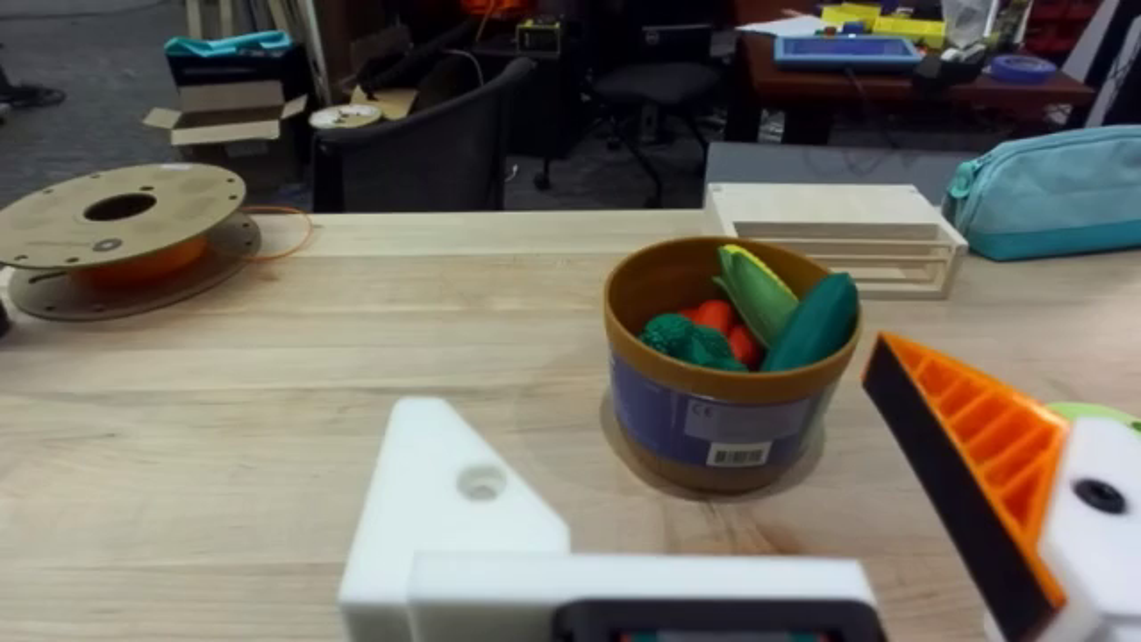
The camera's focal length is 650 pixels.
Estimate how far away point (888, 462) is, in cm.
38.8
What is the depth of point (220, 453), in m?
0.397
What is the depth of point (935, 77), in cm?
130.2
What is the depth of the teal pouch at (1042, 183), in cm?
56.2
